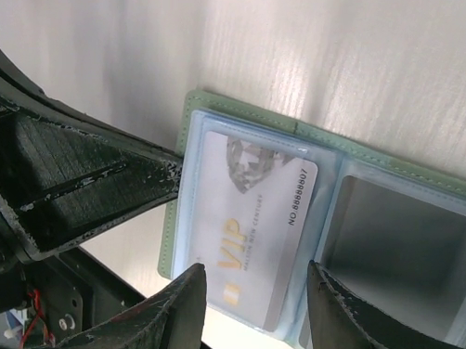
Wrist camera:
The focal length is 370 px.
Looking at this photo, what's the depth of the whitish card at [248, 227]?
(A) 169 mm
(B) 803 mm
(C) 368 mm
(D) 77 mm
A
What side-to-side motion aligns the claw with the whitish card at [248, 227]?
5 mm left
